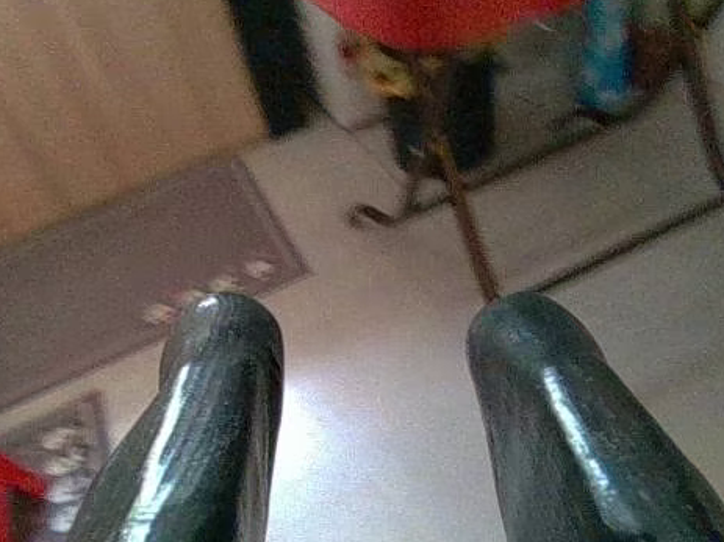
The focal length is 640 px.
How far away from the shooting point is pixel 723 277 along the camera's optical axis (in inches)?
35.75

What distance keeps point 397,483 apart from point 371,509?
1.88 inches

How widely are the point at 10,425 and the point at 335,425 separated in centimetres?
58.0

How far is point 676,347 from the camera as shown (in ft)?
2.80

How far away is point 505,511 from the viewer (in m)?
0.09

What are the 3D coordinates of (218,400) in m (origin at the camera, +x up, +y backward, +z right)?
(-0.014, -0.069, -0.016)

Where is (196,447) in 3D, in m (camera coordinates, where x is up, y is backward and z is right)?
(-0.018, -0.063, -0.017)

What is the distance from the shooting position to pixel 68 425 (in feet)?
3.31

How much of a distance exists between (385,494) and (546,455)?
2.521ft

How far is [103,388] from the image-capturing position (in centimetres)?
105.5

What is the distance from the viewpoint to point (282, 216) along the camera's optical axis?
117.2 cm

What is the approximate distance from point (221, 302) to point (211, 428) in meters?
0.03

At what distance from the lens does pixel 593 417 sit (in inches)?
2.73

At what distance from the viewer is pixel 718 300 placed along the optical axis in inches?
34.92

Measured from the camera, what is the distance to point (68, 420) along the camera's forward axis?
3.331 feet

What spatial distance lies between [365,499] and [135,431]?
0.78m

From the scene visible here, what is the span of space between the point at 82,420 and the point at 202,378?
1.06m

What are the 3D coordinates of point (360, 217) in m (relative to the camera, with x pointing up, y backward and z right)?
(0.092, -1.128, -0.004)

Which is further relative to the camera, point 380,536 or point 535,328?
point 380,536
